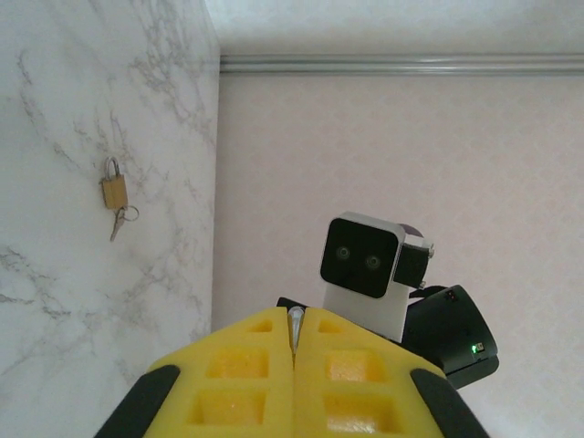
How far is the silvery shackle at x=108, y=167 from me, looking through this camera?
About 29.6 centimetres from the camera.
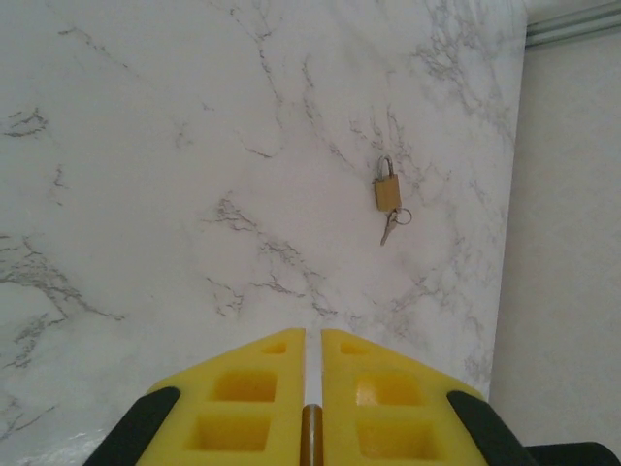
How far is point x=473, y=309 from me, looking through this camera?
About 50.6 centimetres from the camera.
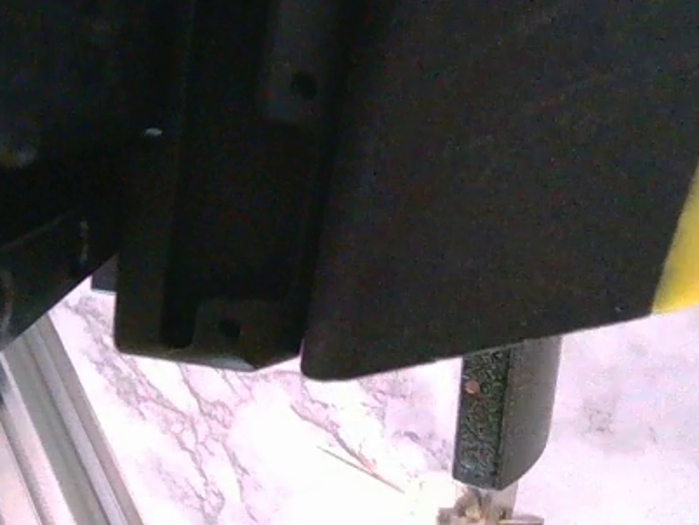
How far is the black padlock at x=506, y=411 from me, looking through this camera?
About 9.4 centimetres from the camera.
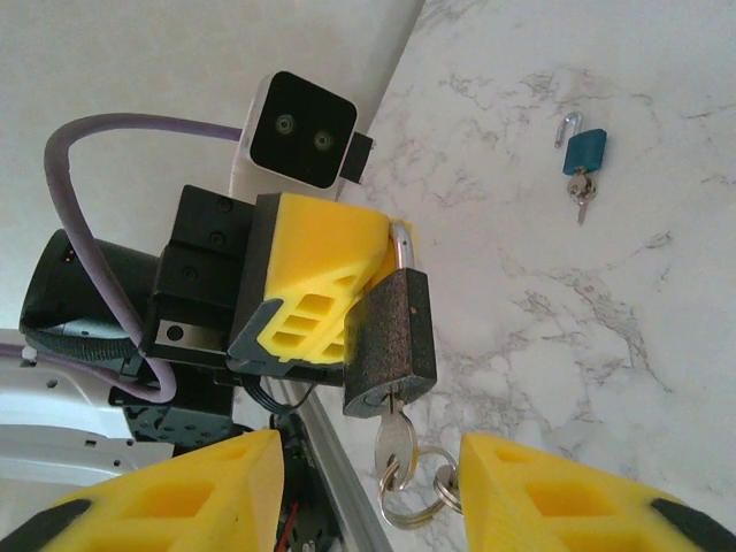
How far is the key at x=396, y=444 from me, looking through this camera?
About 10.1 centimetres from the camera.
